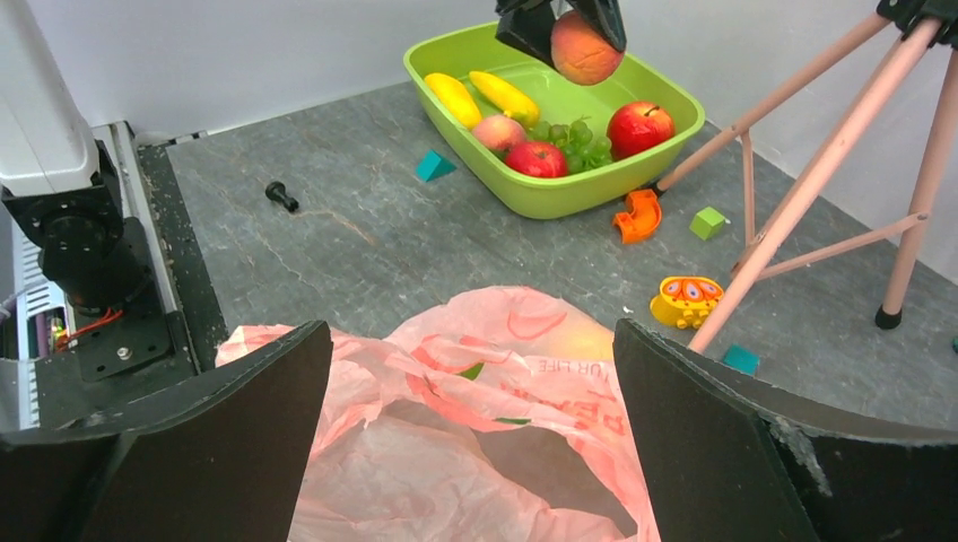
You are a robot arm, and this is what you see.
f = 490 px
longest extent of the wrinkled orange-red fruit @ 586,61 - 2.6 inches
distance the bag @ 473,446 to the yellow fruit @ 447,87 - 18.6 inches
depth reading for the yellow fruit @ 447,87 - 25.4 inches
lens-to-wrinkled orange-red fruit @ 586,61 distance - 16.9 inches
